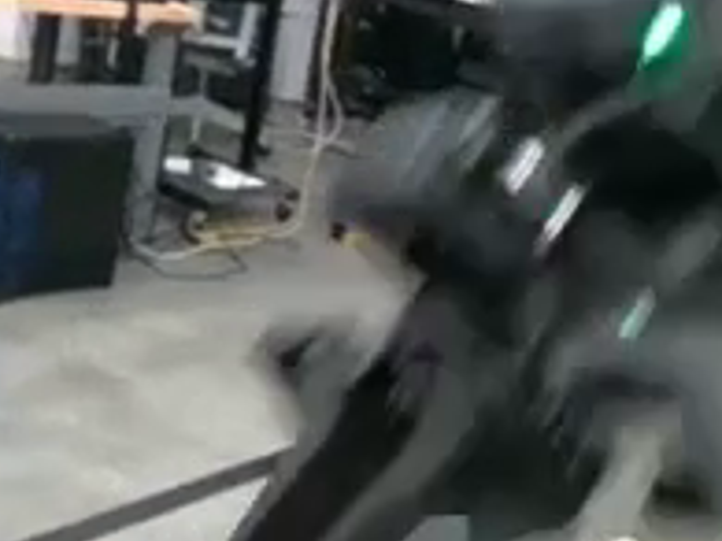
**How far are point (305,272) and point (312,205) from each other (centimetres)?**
71.7 cm

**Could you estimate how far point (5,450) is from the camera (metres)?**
2.721 m

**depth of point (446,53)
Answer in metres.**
5.844 m

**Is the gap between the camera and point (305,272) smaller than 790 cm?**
Yep

